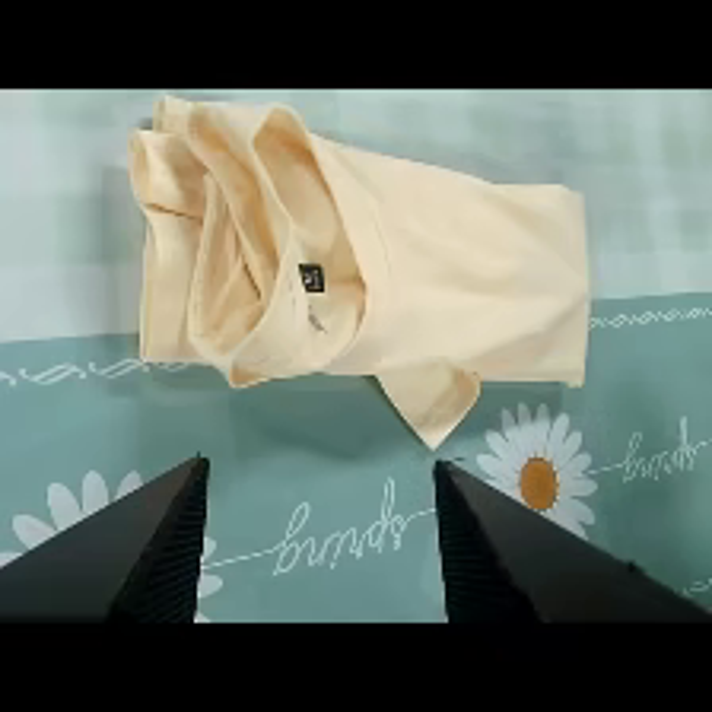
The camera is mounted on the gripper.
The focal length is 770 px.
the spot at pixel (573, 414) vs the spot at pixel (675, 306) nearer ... the spot at pixel (573, 414)
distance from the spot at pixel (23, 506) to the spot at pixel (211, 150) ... 0.21 metres
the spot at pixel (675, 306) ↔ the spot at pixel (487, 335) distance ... 0.28 metres
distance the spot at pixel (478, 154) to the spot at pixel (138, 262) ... 0.29 metres
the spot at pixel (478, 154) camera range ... 0.58 metres
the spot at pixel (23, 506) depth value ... 0.38 metres
